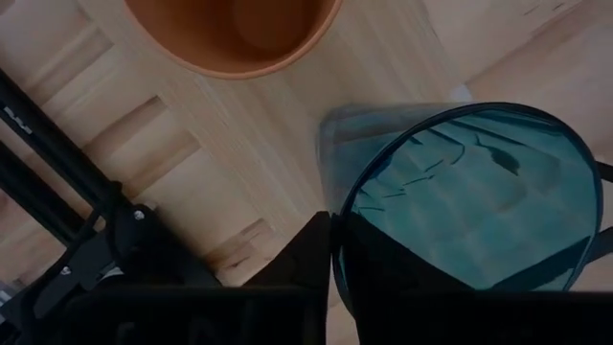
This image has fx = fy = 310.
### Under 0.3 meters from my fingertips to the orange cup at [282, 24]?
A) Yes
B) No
A)

